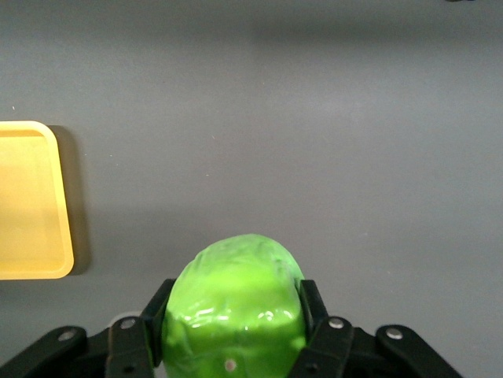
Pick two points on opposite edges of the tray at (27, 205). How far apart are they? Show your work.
Physical size: about 26.7 cm
Edges: (37, 122), (37, 279)
Size in pixels = 279 - 122 = 157 px
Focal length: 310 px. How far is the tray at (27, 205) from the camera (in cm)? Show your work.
Depth = focal length * physical size / size in pixels = 310 * 26.7 / 157 = 52.7 cm
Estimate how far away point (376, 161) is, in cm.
51.0
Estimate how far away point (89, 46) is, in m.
0.475
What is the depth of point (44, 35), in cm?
47.2
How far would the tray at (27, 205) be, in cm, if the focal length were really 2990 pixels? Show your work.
Depth = focal length * physical size / size in pixels = 2990 * 26.7 / 157 = 508.5 cm
